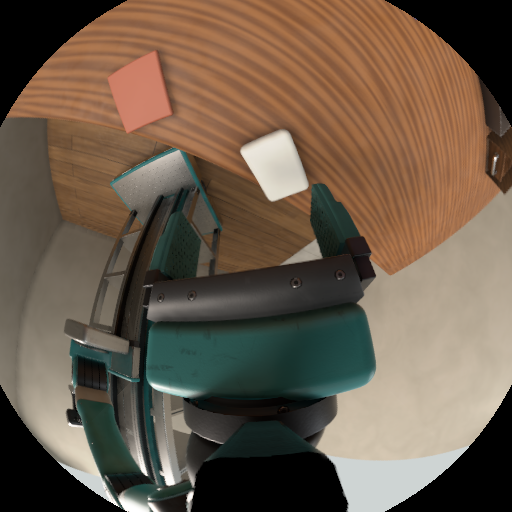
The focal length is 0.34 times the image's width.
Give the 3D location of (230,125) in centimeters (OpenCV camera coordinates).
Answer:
(-2.8, -14.3, 15.0)

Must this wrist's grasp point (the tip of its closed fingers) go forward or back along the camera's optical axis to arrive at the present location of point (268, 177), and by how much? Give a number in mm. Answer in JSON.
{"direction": "forward", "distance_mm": 66}

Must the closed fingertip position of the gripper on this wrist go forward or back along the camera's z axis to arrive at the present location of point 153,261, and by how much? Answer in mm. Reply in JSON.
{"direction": "back", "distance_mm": 34}

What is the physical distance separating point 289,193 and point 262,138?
8.3 cm

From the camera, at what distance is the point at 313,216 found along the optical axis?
0.12m

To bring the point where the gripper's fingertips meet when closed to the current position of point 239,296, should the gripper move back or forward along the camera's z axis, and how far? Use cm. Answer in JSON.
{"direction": "back", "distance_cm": 6.3}

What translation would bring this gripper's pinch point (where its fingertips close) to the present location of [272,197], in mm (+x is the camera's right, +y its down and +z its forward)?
(27, -46, 92)

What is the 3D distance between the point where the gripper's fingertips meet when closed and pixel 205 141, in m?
0.12

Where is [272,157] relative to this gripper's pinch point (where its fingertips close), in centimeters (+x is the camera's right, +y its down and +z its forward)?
(2.4, -7.9, 4.3)

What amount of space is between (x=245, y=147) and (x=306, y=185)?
0.09 metres

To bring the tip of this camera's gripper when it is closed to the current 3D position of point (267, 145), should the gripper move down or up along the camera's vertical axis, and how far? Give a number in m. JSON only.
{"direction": "up", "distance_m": 0.087}

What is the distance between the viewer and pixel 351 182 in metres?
0.21

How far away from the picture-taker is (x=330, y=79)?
0.325ft

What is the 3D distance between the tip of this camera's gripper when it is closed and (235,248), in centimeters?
147.5

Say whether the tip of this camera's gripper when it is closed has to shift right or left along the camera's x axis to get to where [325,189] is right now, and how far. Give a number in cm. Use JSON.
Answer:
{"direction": "right", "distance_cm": 5.0}

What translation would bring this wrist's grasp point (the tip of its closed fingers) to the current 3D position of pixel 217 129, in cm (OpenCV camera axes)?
(-3.7, -10.9, 2.5)

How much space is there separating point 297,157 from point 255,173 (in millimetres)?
53

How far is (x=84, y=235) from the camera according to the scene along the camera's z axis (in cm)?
108.7

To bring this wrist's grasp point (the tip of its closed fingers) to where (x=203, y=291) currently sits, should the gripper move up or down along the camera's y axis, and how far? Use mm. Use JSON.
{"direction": "down", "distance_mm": 46}

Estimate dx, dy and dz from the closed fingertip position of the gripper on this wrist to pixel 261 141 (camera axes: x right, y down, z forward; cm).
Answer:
(1.1, -9.1, 2.9)
